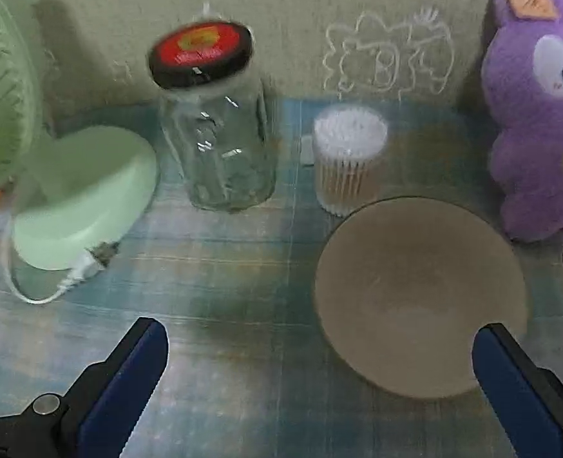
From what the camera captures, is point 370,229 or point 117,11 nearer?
point 370,229

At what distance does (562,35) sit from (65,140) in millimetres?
479

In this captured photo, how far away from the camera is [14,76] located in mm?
154

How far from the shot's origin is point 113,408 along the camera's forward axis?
0.078m

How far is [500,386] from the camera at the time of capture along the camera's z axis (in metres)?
0.084

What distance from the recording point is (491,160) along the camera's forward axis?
0.283m

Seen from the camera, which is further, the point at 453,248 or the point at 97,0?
the point at 97,0

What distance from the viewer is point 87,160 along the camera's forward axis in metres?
0.353

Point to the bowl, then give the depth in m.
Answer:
(420, 296), 0.236 m

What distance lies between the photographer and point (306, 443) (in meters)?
0.221

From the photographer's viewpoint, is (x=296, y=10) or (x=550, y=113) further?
(x=296, y=10)

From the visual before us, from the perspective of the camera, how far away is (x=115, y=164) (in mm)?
348

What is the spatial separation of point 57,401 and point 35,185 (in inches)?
13.51

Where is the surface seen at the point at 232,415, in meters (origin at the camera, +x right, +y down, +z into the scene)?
(-0.033, 0.120, 0.235)

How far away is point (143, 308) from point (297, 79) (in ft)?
0.831

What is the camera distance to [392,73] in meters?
0.350

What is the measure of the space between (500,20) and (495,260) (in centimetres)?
19.4

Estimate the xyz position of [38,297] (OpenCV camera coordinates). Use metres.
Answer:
(-0.212, 0.061, 0.294)
